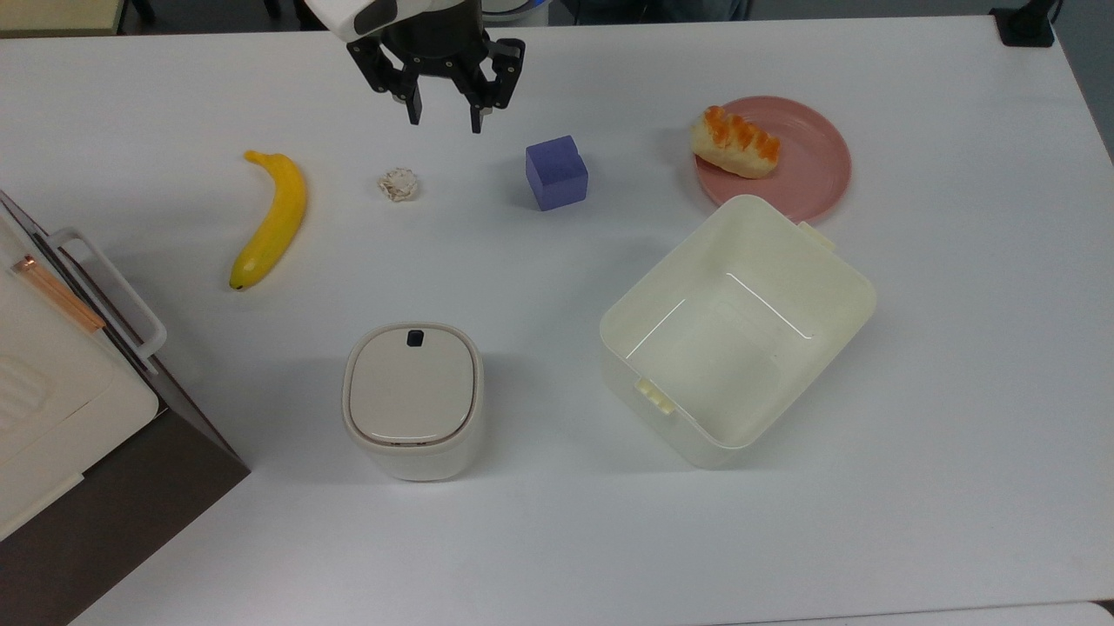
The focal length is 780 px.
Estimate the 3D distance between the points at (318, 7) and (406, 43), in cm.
8.3
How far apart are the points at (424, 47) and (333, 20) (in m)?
0.09
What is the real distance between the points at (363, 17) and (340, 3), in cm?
1.6
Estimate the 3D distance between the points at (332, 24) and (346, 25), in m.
0.009
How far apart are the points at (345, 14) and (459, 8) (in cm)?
8.8
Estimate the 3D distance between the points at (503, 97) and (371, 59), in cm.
11.0
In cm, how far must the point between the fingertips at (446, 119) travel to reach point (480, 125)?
3.4
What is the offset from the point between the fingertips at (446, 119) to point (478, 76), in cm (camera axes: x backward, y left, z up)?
6.0, -3.5, 2.1
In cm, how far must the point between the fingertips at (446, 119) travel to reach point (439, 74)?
7.5
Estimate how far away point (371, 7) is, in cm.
49.7
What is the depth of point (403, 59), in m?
0.62
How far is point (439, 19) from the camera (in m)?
0.54
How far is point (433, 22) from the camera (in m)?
0.54
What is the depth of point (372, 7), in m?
0.50
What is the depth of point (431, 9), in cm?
53.9
